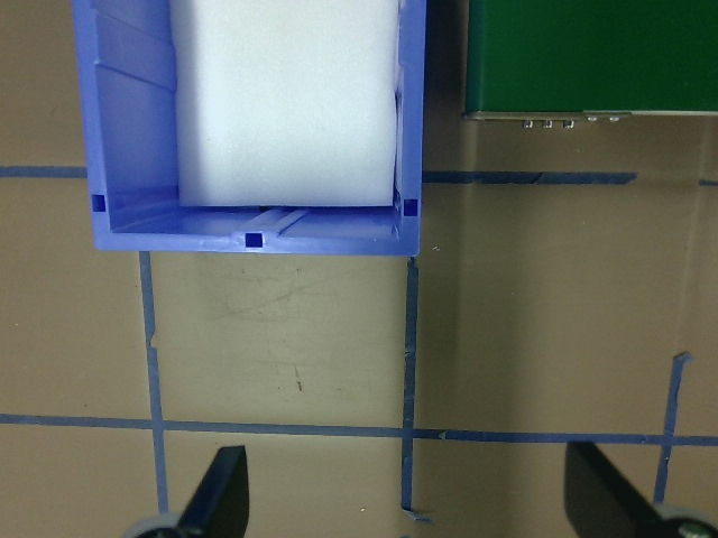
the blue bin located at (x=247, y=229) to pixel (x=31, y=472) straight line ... 39.8cm.
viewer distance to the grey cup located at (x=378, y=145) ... Not in this picture.
